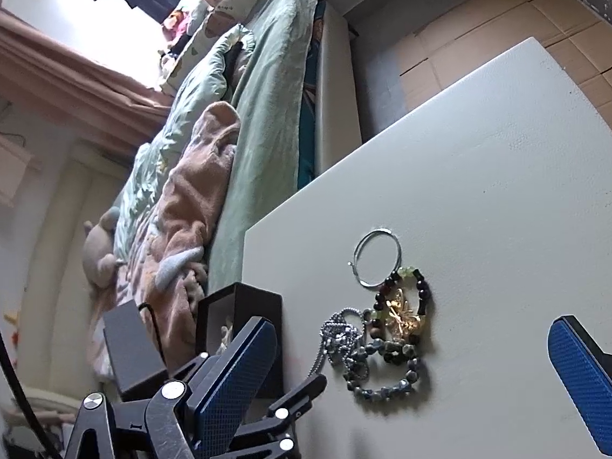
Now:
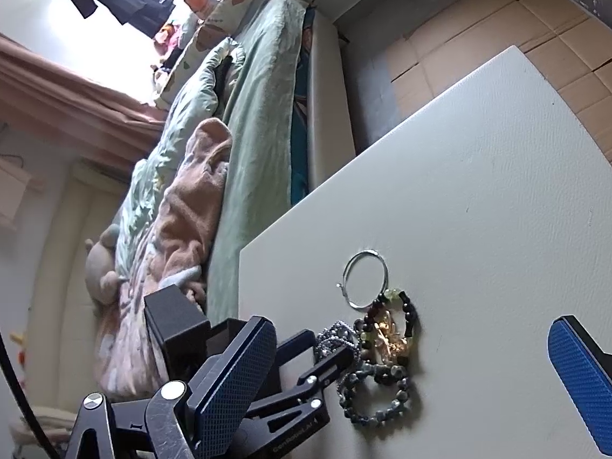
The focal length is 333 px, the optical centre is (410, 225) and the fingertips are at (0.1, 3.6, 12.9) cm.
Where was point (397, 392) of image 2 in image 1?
[406, 371]
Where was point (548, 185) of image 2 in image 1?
[568, 172]
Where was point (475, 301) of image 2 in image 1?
[492, 281]
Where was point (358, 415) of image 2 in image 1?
[362, 388]
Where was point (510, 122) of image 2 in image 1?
[529, 109]
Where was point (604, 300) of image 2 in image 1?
out of view
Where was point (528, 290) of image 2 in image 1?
[545, 275]
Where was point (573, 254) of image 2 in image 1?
[592, 241]
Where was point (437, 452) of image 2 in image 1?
[444, 433]
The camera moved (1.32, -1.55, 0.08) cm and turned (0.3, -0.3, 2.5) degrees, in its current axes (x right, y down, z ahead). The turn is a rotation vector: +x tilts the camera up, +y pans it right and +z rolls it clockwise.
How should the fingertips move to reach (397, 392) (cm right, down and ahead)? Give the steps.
Match in image 1: (406, 371)
Lens distortion: too large to triangulate
Estimated depth: about 22.5 cm
Right of the camera: about -1.0 cm
Down from the camera: about 12.3 cm
Offset = (right, down, depth) - fingertips = (-1.0, 12.3, 22.5) - (0.1, 3.6, 12.9) = (-1.1, 8.7, 9.6) cm
Would closing now pinch that exact spot? no
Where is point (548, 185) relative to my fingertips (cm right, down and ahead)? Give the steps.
Match in image 1: (568, 172)
Lens distortion: too large to triangulate
Estimated depth: about 20.4 cm
Right of the camera: about 9.1 cm
Down from the camera: about -2.7 cm
Offset = (right, down, depth) - fingertips = (9.1, -2.7, 20.4) - (0.1, 3.6, 12.9) = (9.0, -6.3, 7.5) cm
Would closing now pinch that exact spot? no
